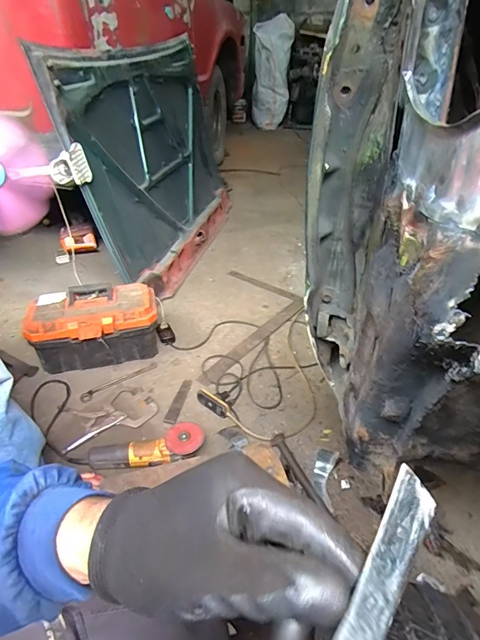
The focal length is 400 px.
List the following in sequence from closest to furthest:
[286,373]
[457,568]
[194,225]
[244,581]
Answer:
[244,581]
[457,568]
[286,373]
[194,225]

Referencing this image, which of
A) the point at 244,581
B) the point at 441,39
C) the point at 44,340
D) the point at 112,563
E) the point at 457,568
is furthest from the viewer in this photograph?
the point at 44,340

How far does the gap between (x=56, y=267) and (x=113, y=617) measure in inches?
65.45

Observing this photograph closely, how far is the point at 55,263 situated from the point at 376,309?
184.6 centimetres

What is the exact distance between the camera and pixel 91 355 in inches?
50.03

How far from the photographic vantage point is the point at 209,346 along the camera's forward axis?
4.739 feet

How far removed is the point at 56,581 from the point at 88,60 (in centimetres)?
154.8

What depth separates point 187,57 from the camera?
207.4 centimetres

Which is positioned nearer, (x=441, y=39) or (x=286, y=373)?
(x=441, y=39)

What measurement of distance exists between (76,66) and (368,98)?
119.3 cm

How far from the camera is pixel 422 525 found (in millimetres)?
196

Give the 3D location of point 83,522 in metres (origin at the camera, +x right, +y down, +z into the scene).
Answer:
(-0.094, 0.122, 0.240)

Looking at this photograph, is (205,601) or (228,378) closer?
(205,601)

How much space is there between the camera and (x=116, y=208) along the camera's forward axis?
4.898 feet

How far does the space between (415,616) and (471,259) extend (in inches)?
11.29

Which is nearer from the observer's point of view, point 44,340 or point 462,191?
point 462,191

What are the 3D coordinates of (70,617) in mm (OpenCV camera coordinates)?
(-204, 359, 483)

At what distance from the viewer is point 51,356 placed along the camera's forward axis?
4.054 ft

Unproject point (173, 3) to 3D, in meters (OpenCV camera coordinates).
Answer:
(-0.329, -1.556, 1.970)

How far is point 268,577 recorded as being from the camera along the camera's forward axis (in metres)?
0.182

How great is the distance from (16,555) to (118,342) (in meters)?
1.044

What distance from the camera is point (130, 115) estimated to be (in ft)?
5.104

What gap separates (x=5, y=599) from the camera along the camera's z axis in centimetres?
24.7
